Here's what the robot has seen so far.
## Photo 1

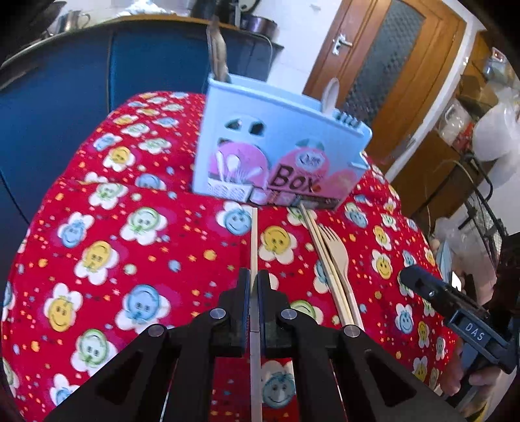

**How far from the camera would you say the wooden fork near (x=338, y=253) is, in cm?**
about 18.8 cm

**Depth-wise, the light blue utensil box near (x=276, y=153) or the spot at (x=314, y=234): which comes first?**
the light blue utensil box near (x=276, y=153)

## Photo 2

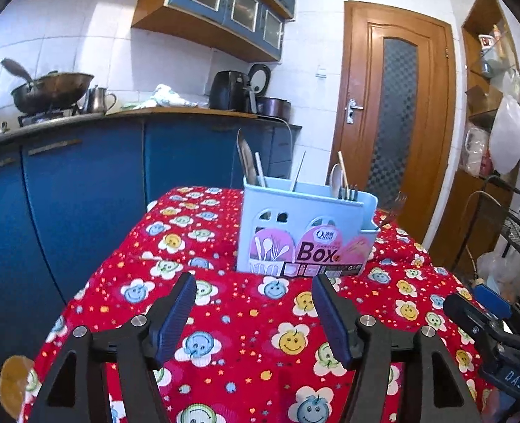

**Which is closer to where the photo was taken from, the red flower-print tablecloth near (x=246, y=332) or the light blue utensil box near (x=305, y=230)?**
the red flower-print tablecloth

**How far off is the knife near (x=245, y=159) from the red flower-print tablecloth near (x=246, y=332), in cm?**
about 19.9 cm

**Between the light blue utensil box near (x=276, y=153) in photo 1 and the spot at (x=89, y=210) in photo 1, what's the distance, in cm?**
about 18.5 cm

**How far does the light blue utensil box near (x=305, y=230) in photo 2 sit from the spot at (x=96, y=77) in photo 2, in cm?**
about 113.4 cm

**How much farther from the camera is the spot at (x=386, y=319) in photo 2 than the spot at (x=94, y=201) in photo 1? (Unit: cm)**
5.3 cm

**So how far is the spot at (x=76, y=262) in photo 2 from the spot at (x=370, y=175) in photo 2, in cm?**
about 166.3 cm

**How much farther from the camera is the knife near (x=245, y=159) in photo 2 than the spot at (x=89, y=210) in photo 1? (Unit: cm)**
12.8 cm

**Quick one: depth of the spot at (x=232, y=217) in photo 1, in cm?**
about 18.8 cm

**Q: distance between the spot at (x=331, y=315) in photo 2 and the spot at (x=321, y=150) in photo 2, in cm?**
about 160.4 cm

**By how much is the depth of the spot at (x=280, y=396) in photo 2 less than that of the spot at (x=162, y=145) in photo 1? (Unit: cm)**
10.2 cm

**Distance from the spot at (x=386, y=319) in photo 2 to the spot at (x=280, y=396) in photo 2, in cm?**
about 15.5 cm

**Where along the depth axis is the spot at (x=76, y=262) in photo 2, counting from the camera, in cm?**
about 45.7 cm

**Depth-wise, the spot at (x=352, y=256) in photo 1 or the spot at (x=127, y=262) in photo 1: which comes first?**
the spot at (x=127, y=262) in photo 1

